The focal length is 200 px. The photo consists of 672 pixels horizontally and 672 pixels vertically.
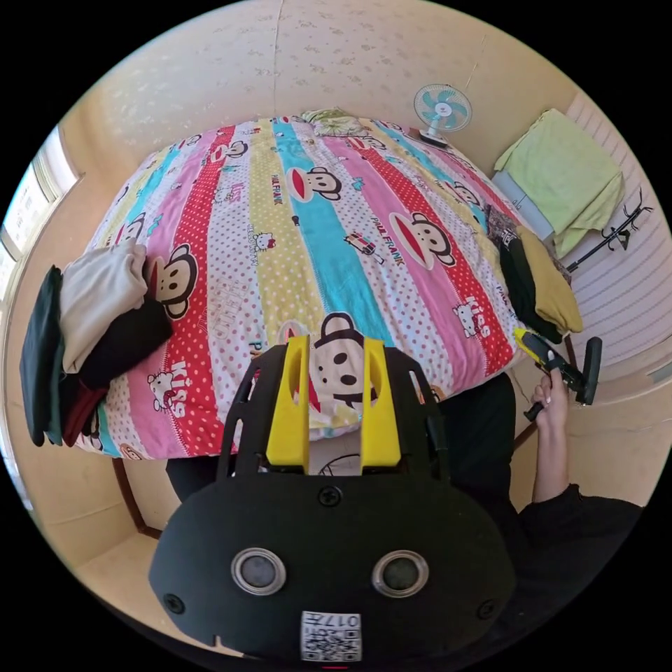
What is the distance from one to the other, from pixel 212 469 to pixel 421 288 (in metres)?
0.60

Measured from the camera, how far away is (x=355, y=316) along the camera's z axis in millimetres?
374

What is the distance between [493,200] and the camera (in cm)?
66.2

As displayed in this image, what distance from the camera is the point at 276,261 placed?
38.8 cm

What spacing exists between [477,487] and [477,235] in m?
0.75

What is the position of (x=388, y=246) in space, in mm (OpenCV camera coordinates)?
(124, -239, 455)

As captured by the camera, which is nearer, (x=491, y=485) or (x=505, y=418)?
(x=491, y=485)

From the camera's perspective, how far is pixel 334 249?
1.393 feet

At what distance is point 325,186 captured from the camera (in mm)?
502

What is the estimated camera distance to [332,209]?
0.47 metres

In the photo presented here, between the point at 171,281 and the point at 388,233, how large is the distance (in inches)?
21.91

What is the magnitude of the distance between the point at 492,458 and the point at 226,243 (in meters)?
0.81

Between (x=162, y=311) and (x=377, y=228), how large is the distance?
0.54 m

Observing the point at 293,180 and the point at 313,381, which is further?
the point at 293,180

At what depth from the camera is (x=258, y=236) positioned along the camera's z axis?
40.4 centimetres

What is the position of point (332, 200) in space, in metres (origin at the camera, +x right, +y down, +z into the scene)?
(-0.021, -0.409, 0.487)

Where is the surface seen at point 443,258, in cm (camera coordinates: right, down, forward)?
(28.3, -22.8, 47.0)

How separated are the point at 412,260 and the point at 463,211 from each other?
427 millimetres

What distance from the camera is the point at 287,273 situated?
0.38 meters

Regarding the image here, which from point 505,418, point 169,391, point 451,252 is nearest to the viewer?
point 169,391

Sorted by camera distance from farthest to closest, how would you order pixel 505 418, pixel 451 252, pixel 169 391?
pixel 451 252 > pixel 505 418 > pixel 169 391

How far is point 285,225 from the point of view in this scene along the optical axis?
1.404 ft
